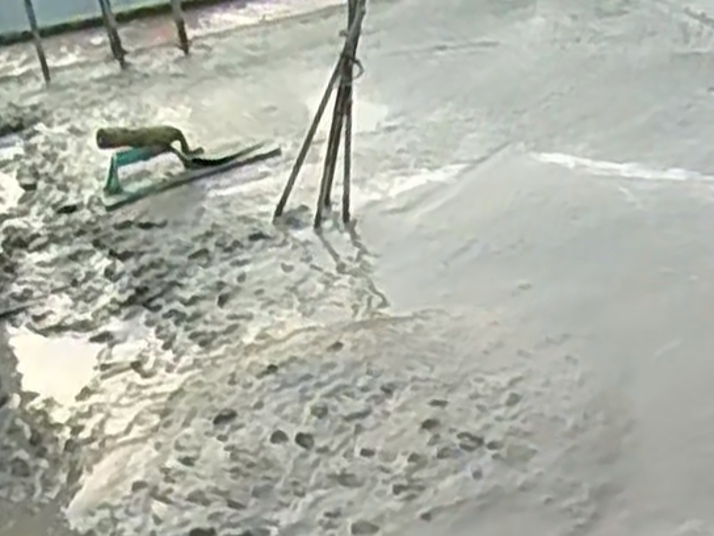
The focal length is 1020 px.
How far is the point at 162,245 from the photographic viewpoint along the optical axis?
144.5 cm

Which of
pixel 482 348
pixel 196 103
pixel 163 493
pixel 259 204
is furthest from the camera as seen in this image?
pixel 196 103

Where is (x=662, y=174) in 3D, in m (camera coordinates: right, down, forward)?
(0.427, -0.131, 1.428)

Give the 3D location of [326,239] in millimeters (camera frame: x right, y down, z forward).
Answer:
(-42, -38, 1378)

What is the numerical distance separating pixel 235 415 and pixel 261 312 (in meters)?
0.238

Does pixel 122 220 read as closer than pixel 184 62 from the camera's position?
Yes

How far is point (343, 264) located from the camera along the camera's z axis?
1.310 metres

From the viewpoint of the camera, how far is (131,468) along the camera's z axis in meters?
0.956

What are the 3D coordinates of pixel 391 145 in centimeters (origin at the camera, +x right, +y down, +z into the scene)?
(5.6, -19.7, 163.7)

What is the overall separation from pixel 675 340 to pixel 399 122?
2.705 feet

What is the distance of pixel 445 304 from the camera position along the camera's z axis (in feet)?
3.779

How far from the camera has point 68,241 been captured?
154.7 centimetres

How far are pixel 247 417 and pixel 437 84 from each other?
3.371ft

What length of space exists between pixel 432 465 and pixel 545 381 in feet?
0.533

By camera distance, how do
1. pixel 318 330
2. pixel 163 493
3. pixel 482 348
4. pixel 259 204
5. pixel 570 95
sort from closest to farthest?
pixel 163 493, pixel 482 348, pixel 318 330, pixel 259 204, pixel 570 95

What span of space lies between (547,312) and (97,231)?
73.8cm

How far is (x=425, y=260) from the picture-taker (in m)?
1.265

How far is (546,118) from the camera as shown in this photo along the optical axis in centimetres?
167.9

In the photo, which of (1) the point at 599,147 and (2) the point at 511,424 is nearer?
(2) the point at 511,424

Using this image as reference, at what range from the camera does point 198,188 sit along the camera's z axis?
63.15 inches

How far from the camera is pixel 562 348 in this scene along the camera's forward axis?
3.405ft

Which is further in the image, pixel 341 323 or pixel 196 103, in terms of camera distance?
pixel 196 103

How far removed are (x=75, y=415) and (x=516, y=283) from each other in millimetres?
523
